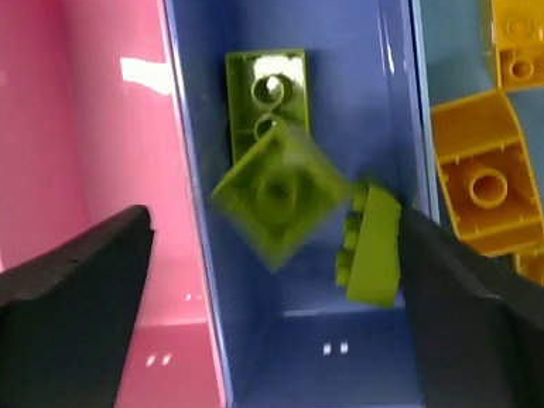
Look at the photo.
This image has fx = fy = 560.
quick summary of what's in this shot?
A gripper's dark fingers are over a blue bin holding lime green toy bricks, with a pink bin to the left and yellow-orange bricks to the right.
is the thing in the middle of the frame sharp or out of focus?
out of focus
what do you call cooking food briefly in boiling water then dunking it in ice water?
blanching
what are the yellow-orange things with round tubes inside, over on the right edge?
toy building bricks
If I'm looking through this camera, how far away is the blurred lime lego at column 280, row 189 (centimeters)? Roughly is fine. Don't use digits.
twenty centimetres
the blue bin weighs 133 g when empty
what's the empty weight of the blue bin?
133 g
